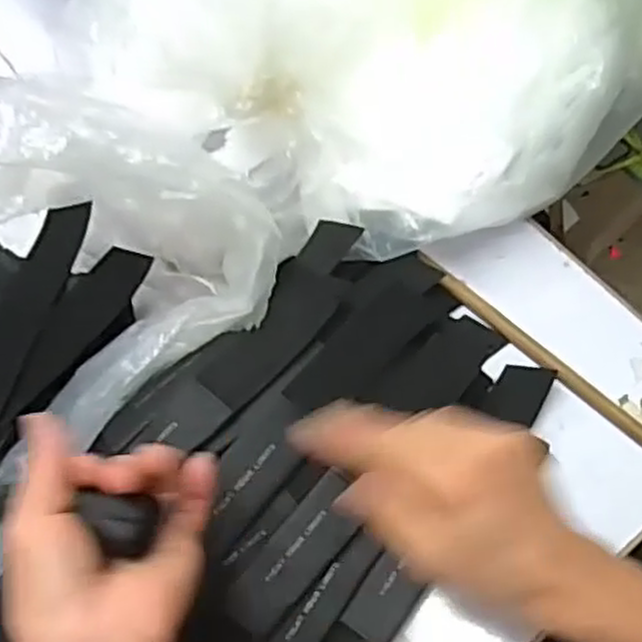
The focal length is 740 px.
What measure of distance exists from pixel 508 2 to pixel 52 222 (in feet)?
1.177

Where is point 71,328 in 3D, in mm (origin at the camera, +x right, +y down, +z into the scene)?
(-167, 8, 572)

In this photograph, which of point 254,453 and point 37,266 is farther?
point 37,266

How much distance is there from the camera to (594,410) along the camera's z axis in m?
0.489

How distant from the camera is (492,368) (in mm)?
524

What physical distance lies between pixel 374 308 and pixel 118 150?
175 millimetres

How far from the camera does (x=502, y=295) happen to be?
1.809 ft

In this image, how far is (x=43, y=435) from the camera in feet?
1.235

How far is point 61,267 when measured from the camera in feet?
1.939

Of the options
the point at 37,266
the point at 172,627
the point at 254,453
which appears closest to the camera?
the point at 172,627

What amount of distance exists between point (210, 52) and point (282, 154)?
3.20 inches

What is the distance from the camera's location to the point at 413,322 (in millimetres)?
508

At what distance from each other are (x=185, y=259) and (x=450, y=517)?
315 mm

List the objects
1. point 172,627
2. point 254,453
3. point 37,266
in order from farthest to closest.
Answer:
point 37,266, point 254,453, point 172,627

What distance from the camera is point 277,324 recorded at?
0.498m

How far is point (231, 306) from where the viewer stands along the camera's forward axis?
0.503 metres

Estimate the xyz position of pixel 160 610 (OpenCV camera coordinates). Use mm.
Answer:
(-67, 127, 338)

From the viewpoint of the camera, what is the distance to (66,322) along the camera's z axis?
1.880 ft

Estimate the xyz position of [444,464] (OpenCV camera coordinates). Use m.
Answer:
(0.058, 0.067, 0.335)

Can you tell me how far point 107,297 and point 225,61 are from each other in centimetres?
18.8

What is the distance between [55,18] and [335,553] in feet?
1.582
